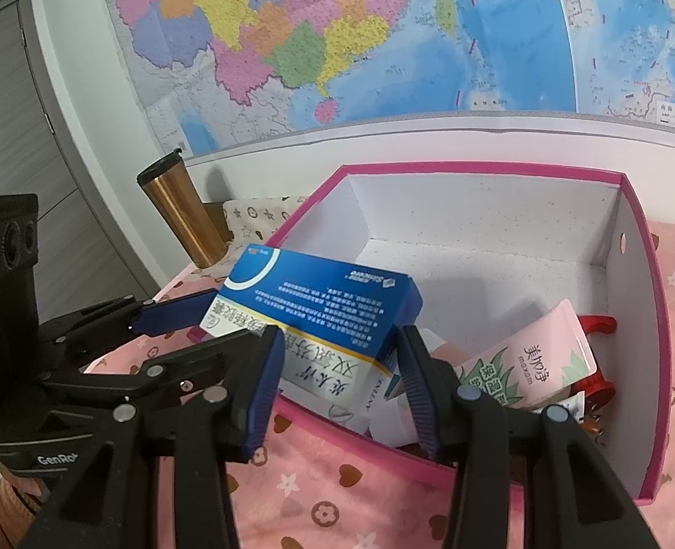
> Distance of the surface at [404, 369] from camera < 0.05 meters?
No
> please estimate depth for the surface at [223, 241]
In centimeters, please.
Roughly 51.6 centimeters
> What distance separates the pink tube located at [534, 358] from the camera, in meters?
Roughly 0.153 meters
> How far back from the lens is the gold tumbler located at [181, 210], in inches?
Roughly 17.3 inches
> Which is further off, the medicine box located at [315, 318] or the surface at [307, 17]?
The surface at [307, 17]
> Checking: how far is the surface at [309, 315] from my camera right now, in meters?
Roughly 0.133 meters
